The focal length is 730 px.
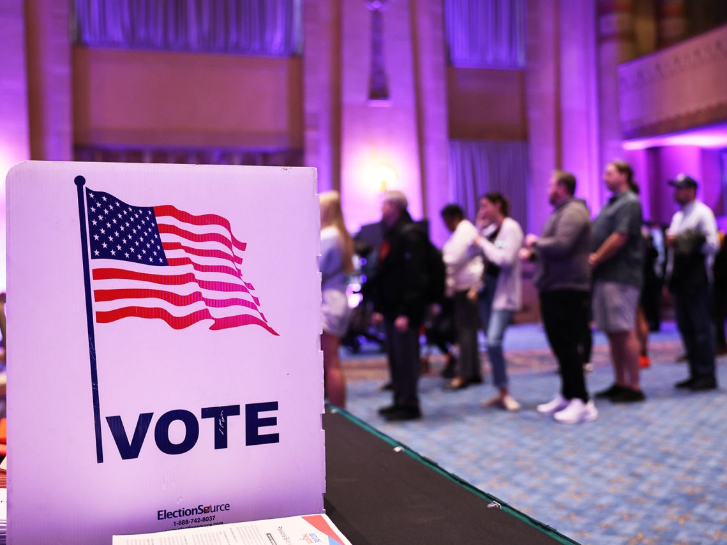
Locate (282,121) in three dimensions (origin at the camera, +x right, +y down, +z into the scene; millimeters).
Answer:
(-1270, -2364, 11484)

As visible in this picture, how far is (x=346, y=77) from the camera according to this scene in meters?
11.7

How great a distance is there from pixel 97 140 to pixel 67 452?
10754 mm

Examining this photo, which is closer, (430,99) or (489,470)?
(489,470)

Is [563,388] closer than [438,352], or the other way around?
[563,388]

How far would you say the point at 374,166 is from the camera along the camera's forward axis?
11717 mm

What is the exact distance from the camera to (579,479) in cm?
345

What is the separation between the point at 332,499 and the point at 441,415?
4109 millimetres

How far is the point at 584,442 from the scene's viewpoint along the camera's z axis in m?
4.18

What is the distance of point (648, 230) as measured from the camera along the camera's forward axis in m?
9.73

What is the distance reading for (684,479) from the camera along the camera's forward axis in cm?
342

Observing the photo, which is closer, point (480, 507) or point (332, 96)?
point (480, 507)

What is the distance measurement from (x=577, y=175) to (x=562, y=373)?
344 inches

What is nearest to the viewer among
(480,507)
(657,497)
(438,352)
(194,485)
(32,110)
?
(194,485)

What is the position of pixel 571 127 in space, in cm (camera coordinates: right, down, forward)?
(365, -255, 1298)

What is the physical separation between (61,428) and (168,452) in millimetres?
124

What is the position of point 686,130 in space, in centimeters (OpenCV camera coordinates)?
(498, -219, 1145)

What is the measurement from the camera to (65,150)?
10.4m

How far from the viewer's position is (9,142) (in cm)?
1023

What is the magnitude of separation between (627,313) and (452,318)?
2112 mm

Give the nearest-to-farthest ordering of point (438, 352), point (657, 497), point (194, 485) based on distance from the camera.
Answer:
point (194, 485) → point (657, 497) → point (438, 352)

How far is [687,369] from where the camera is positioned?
6887 millimetres

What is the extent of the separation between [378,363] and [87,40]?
673 cm
